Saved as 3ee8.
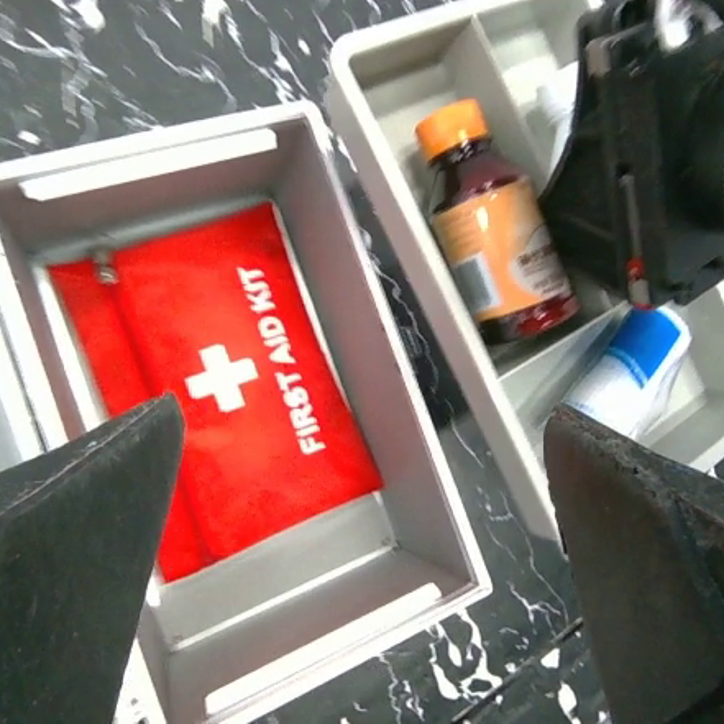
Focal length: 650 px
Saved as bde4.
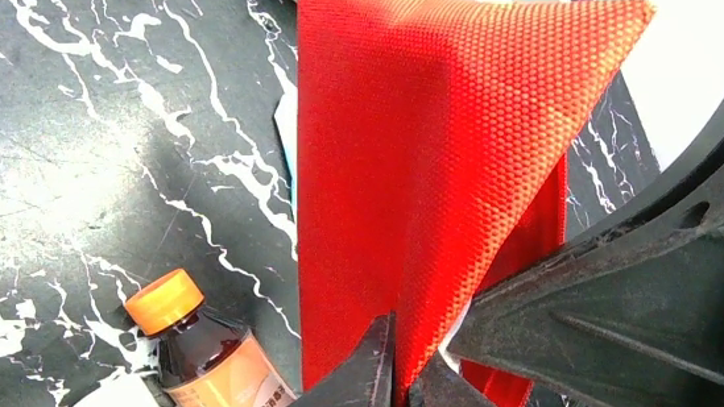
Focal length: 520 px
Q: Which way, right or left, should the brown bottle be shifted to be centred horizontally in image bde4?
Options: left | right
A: right
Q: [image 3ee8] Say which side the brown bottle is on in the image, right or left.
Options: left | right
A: right
